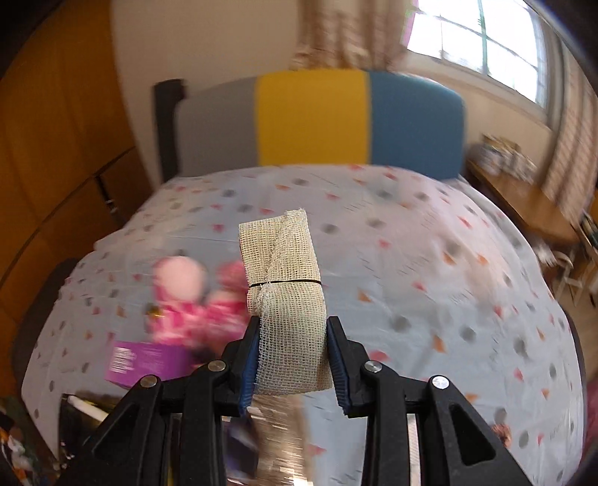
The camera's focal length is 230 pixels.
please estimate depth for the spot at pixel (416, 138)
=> 24.0 inches
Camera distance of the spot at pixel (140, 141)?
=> 40.3 inches
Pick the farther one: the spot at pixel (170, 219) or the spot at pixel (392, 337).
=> the spot at pixel (170, 219)
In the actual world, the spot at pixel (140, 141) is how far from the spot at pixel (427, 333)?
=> 62.6 inches
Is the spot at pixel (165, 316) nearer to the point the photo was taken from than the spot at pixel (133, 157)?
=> yes
